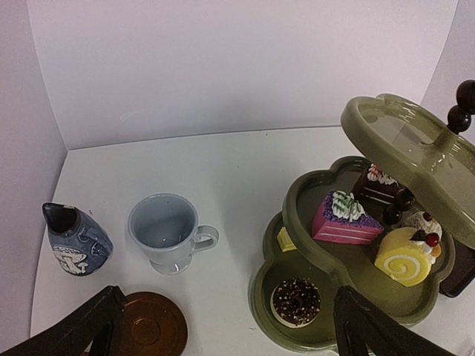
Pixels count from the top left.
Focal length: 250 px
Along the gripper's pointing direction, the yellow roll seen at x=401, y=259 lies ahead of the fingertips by 8.0 cm.
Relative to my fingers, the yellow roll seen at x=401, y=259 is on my right.
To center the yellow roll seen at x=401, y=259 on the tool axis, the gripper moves 16.4 cm right and 6.9 cm down.
